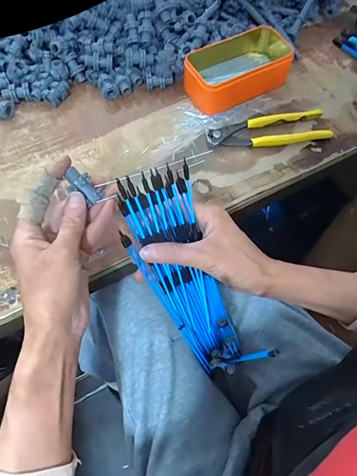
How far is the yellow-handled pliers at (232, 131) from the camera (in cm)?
45.3
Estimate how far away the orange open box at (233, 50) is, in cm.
48.4
